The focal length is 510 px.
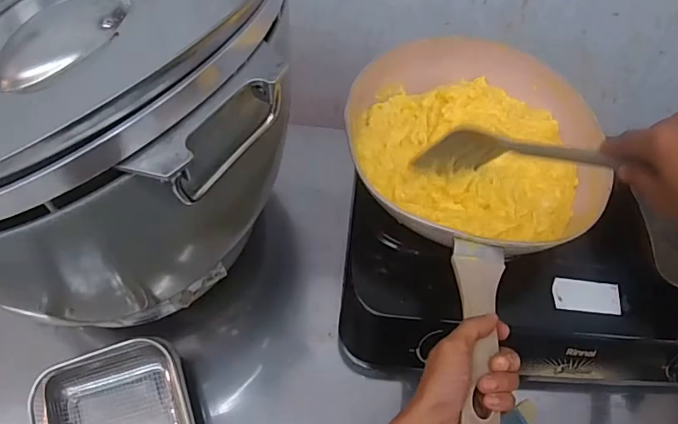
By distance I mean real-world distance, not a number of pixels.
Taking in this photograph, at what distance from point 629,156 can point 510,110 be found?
0.298 meters

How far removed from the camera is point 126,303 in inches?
22.35

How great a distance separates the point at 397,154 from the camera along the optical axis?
58.9 cm

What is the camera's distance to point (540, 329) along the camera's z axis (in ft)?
1.840

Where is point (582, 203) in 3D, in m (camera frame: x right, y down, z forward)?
(0.289, -0.018, 0.561)

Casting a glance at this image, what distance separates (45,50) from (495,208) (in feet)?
1.578

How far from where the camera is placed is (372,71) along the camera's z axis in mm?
589

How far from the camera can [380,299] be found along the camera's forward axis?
1.915 feet

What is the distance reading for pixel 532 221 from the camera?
526mm

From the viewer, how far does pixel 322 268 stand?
1.027m

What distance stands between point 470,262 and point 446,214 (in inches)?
2.51

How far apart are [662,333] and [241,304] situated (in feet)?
2.023

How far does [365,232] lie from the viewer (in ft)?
1.992

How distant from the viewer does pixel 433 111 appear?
1.964 ft

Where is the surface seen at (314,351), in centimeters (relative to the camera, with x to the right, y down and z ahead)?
(-5.5, 30.6, 109.9)

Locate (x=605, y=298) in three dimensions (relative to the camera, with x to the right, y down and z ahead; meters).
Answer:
(0.329, 0.097, 0.564)
